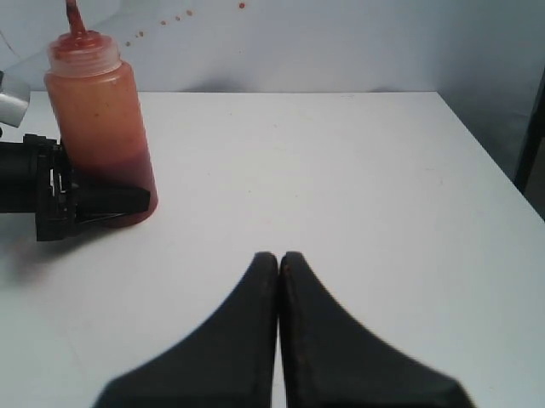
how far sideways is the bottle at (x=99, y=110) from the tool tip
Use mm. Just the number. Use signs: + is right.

-147

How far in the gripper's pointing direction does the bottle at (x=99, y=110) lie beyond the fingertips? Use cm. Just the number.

26.4

